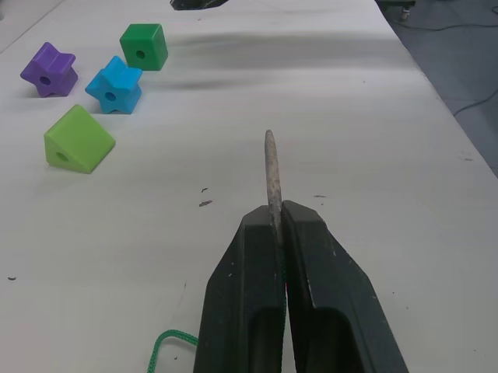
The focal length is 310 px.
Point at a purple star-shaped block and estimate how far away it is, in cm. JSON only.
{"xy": [48, 70], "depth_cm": 23.1}
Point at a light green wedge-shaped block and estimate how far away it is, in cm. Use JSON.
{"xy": [77, 140], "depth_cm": 18.2}
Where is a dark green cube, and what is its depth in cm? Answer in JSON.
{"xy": [144, 47], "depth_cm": 25.1}
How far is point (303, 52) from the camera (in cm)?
27.9
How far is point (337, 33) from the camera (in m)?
0.303
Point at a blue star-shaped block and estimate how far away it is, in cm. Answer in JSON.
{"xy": [113, 86], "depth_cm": 20.9}
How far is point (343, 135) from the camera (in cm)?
20.0
